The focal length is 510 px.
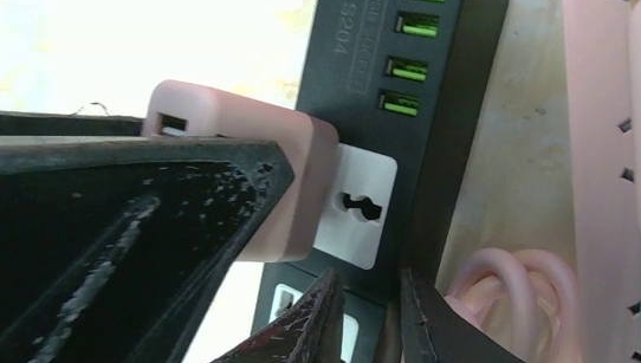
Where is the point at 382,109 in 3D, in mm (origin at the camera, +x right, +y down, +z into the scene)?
(18, -20, 145)

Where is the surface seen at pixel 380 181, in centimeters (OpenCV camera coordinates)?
(1.7, 0.0, 14.5)

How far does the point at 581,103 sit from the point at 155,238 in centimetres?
9.8

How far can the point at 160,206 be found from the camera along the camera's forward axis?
10.0cm

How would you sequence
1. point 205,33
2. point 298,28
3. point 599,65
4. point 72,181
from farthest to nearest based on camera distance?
point 205,33 → point 298,28 → point 599,65 → point 72,181

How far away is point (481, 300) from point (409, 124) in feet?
0.177

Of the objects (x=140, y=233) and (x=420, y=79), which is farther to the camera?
(x=420, y=79)

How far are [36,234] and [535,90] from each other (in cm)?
13.0

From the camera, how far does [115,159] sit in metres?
0.091

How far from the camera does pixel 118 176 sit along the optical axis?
0.306ft

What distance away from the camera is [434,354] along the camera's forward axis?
0.271ft

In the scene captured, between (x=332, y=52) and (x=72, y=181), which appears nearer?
(x=72, y=181)

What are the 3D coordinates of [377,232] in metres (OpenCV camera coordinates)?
(0.017, 0.015, 0.145)

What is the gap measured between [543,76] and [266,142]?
0.086 m

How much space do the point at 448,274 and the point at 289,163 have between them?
7.3cm

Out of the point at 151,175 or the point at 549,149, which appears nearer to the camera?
the point at 151,175

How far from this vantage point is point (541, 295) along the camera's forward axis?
0.430ft

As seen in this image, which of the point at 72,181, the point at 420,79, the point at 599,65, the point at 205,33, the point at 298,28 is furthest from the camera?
the point at 205,33

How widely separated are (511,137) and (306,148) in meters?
0.065

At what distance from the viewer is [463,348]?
0.083m

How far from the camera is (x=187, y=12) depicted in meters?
0.243

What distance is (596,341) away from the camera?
0.366 feet

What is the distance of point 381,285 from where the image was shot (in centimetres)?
14.4
